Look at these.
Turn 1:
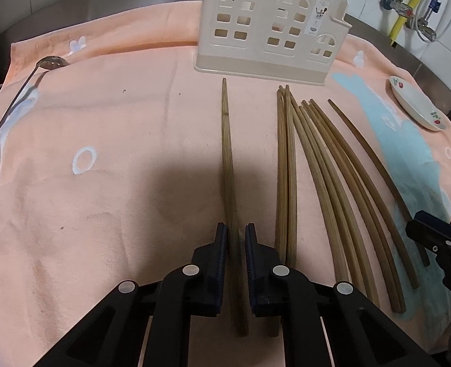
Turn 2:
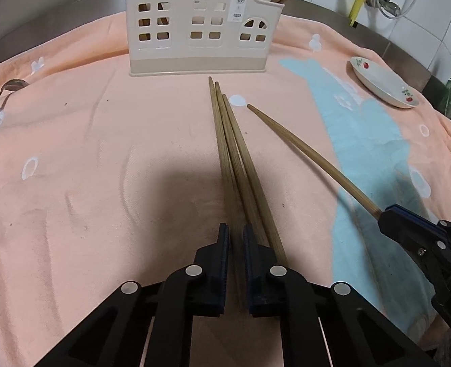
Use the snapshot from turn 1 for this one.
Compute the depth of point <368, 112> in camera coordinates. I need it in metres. 0.252 m
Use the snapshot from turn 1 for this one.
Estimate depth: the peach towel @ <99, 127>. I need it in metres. 0.158 m
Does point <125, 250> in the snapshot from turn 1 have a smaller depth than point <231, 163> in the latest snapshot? Yep
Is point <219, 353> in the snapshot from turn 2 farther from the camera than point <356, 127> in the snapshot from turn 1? Nope
